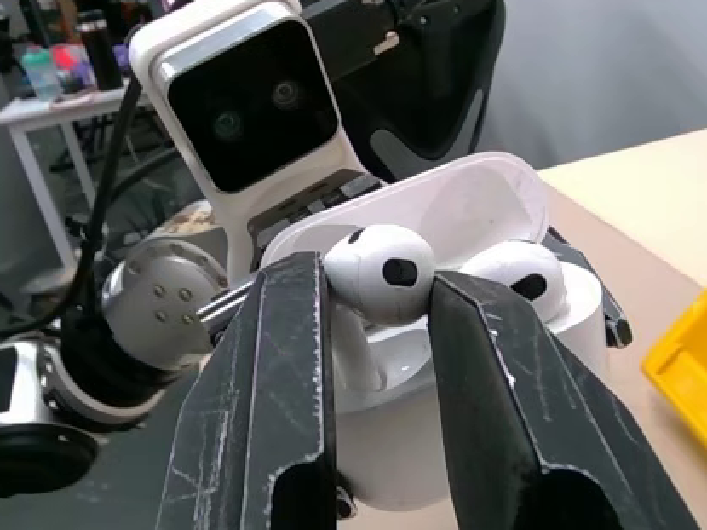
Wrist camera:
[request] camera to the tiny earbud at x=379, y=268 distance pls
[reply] Around 96 mm.
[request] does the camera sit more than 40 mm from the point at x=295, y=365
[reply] Yes.
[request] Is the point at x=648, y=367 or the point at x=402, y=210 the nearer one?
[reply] The point at x=402, y=210.
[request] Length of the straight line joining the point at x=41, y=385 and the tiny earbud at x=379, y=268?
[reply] Around 266 mm.
